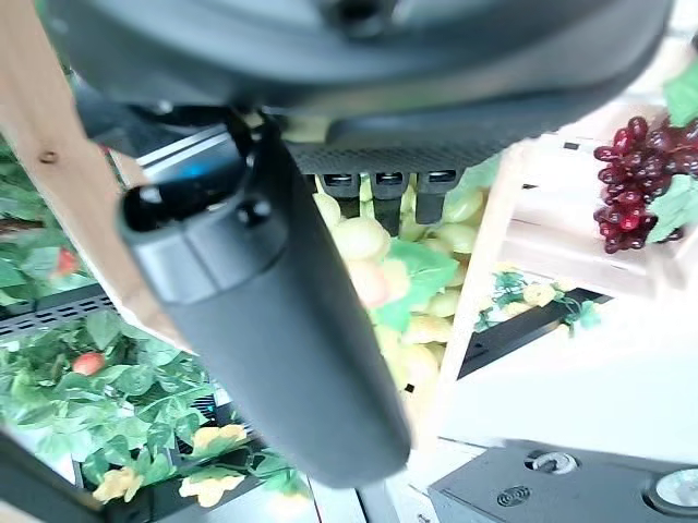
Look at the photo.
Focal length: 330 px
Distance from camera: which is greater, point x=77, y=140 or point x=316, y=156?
point x=77, y=140
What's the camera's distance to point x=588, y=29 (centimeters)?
4.5 centimeters
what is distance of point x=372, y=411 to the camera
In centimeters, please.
7.2 centimeters
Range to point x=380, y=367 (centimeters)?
7.4 centimeters
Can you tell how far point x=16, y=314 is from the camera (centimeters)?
43.7 centimeters
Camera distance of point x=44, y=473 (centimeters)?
18.2 centimeters
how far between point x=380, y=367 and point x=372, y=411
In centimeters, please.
0.9 centimeters
